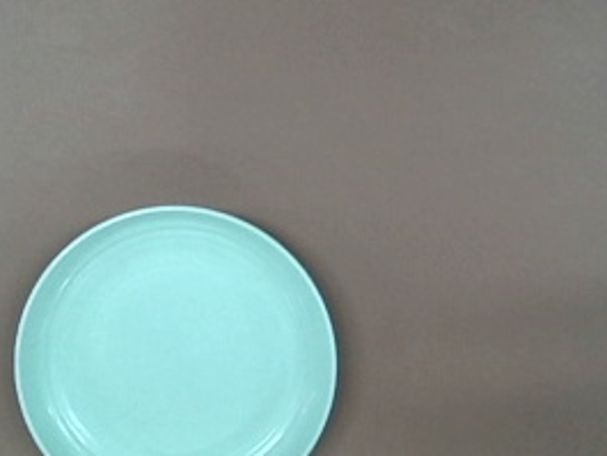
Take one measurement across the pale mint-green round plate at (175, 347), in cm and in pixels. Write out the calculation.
Real size ≈ 19.8 cm
Edges: (17, 364), (335, 364)
Apparent size = 335 - 17 = 318 px
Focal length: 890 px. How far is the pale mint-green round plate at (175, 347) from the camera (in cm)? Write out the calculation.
Depth = focal length · real size / apparent size = 890 · 19.8 / 318 = 55.4 cm
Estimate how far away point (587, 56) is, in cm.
56.2
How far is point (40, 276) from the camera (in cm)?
56.9
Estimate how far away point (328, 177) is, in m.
0.565
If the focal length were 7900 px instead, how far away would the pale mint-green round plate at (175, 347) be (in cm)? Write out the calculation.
Depth = focal length · real size / apparent size = 7900 · 19.8 / 318 = 491.9 cm
